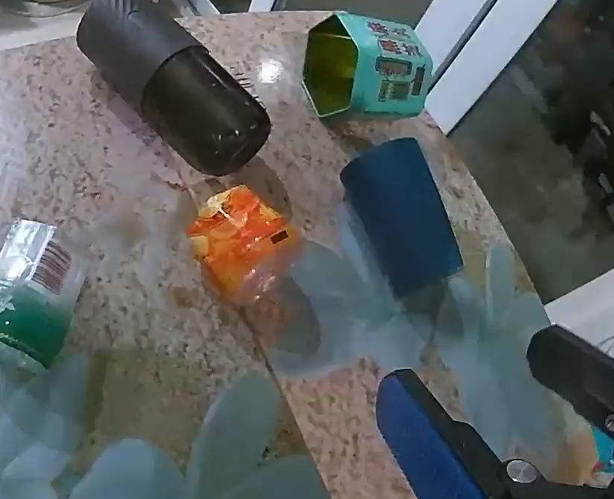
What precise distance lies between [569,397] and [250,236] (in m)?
0.203

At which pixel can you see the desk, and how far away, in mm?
[70,166], 309 mm

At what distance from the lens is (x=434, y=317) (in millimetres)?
388

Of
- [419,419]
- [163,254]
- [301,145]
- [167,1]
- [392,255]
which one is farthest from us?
[167,1]

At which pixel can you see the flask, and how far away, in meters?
(172,85), 0.306 meters

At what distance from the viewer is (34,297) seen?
0.206 meters

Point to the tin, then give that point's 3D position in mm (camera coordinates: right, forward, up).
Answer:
[367, 67], at (58, 368, 153)

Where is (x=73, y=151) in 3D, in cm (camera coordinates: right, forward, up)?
(-17.8, 31.5, 7.8)

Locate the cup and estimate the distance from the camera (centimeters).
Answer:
(402,220), 34.9 centimeters

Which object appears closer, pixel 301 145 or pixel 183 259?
pixel 183 259

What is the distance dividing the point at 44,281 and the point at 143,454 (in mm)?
124

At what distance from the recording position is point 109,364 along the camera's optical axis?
0.864 ft

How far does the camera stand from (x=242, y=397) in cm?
29.1

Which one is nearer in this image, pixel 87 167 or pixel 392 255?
pixel 87 167

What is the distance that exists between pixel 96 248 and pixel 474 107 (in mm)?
772

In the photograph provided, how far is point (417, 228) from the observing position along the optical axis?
1.140 feet

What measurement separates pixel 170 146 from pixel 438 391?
0.297 metres

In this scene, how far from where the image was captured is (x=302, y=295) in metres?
0.343

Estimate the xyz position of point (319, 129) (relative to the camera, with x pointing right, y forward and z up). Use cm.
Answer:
(1.5, 42.9, 11.4)

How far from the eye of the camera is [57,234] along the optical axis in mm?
226

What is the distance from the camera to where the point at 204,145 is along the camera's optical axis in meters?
0.318
